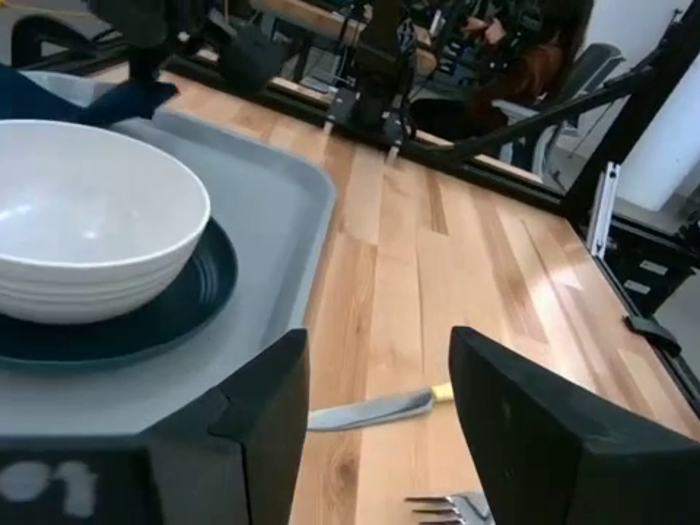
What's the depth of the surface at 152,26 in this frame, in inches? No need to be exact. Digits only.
12
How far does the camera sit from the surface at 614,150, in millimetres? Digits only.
705
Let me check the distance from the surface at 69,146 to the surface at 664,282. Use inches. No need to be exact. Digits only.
35
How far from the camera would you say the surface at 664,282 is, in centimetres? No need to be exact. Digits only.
80
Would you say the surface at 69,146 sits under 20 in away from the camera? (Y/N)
Y
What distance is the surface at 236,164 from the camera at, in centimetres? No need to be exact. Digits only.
52
